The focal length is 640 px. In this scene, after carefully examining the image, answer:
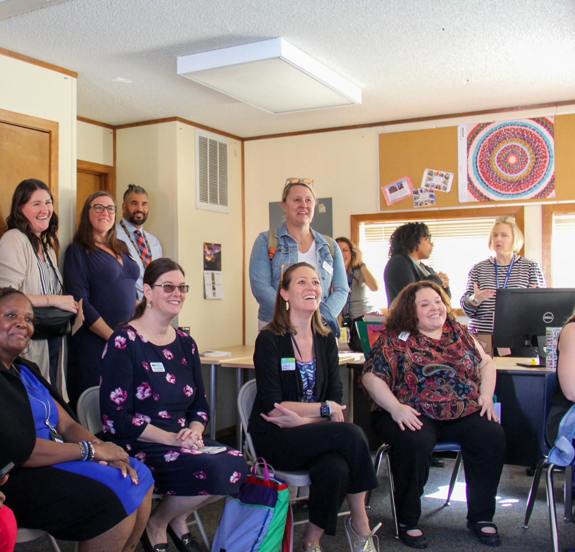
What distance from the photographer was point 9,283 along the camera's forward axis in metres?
3.48

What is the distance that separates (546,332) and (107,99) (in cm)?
364

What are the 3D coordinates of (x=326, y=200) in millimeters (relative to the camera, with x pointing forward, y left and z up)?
(6007, -362, 705)

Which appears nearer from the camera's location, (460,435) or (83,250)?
(460,435)

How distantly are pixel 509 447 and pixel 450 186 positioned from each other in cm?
259

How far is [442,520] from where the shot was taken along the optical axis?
318cm

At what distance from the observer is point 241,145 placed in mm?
6380

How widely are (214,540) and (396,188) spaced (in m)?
3.88

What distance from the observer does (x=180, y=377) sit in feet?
8.81

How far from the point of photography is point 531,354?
14.2 feet

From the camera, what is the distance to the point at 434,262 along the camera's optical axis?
5.76 meters

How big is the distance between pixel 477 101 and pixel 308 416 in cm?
344

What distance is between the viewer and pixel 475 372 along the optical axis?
10.2 feet

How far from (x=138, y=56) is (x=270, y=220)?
2.45 metres

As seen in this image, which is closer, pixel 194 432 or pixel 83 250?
pixel 194 432

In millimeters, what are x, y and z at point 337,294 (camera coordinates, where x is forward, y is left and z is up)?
(3568, -280, -104)

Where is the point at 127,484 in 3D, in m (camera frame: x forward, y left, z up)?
(2.14, 0.54, -0.70)

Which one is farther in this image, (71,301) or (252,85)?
(252,85)

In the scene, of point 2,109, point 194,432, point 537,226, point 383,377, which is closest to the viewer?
point 194,432

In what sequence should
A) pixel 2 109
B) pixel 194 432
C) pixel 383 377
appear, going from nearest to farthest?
pixel 194 432
pixel 383 377
pixel 2 109

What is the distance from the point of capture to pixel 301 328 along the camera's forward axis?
2926 millimetres

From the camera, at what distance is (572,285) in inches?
211

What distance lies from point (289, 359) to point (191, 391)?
1.48 ft
